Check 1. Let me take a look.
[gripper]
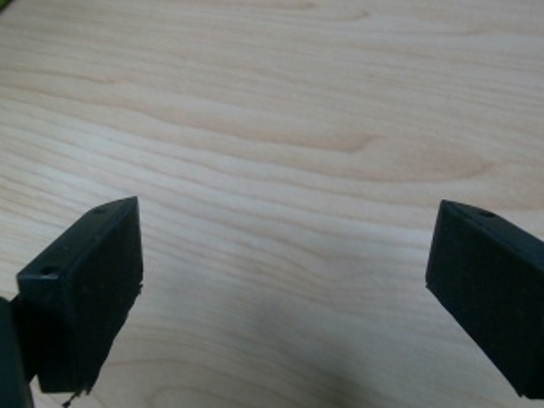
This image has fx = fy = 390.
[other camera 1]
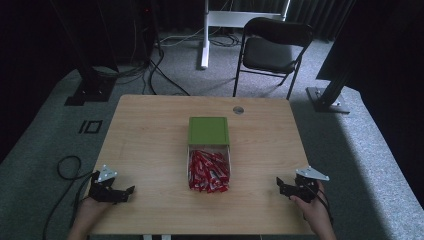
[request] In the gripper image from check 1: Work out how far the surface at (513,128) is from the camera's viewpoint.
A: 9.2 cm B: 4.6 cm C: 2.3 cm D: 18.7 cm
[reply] D: 18.7 cm
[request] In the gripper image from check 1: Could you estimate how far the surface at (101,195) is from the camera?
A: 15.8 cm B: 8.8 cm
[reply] A: 15.8 cm
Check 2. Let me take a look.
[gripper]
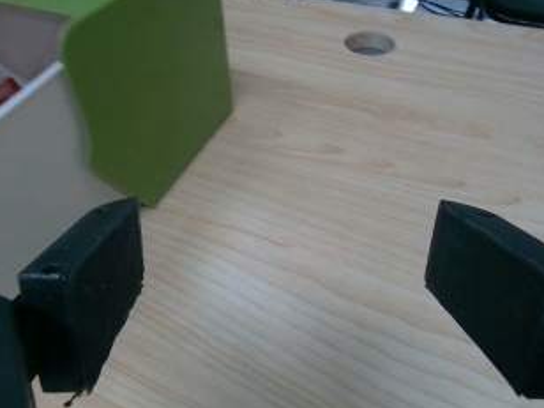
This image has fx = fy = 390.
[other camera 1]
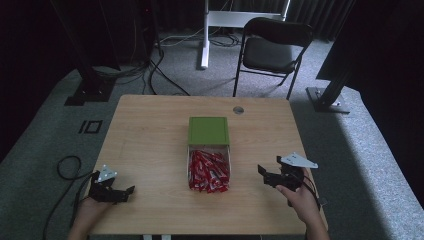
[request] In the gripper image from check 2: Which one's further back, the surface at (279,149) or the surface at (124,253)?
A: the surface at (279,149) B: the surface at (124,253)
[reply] A: the surface at (279,149)
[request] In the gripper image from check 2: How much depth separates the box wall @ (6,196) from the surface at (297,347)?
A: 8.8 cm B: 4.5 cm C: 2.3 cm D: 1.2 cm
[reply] B: 4.5 cm
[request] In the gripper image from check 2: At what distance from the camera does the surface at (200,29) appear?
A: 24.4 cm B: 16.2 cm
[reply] A: 24.4 cm
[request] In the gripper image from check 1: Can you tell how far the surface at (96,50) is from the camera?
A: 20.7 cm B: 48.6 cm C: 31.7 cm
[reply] A: 20.7 cm
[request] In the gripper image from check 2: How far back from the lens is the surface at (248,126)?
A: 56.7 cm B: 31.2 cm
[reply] B: 31.2 cm
